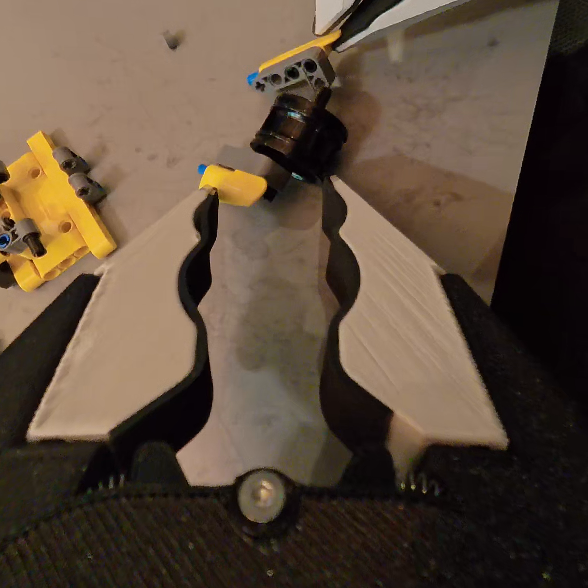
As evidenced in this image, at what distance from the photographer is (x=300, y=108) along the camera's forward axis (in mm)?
138

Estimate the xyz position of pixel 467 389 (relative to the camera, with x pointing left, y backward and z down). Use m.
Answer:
(-0.029, -0.075, 0.015)

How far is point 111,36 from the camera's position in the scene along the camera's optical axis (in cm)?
18.5

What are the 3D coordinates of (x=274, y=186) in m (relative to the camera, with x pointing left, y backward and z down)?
(0.007, -0.144, -0.039)

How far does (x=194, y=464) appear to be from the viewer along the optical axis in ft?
0.503

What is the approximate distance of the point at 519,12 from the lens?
6.30 inches

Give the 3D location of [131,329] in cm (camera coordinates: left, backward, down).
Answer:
(3.1, -8.0, 0.6)

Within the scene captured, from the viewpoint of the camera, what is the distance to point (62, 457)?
2.46 inches

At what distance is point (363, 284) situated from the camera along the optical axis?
0.093 m

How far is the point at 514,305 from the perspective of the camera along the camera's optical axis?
5.87 inches

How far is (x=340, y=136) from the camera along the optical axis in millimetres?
146

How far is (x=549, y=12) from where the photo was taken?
0.158 m

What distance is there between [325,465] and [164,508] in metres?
0.101

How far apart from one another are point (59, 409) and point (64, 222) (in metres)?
0.125
